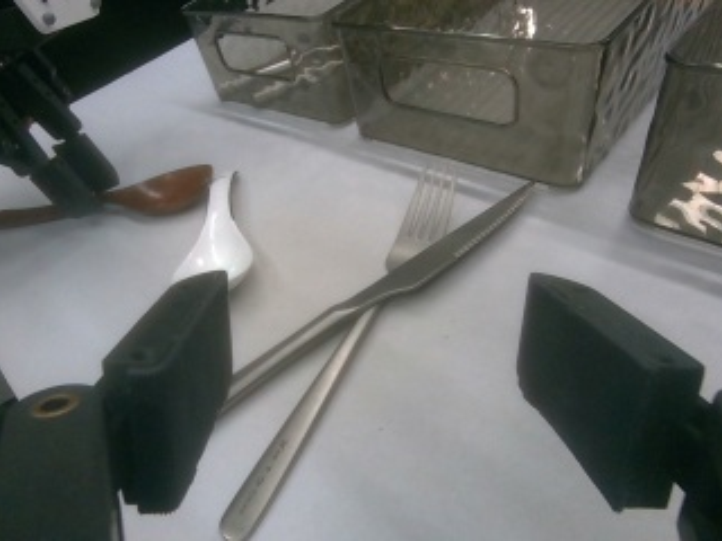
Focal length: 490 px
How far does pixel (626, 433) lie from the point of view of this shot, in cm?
approx. 7.1 centimetres
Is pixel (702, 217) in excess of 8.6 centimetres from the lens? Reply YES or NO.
YES
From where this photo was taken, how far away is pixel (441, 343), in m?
approx. 0.210 metres
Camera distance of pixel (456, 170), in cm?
approx. 29.0 centimetres
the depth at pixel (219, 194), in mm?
approx. 303 millimetres
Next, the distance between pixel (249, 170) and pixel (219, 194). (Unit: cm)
approx. 3.9 centimetres
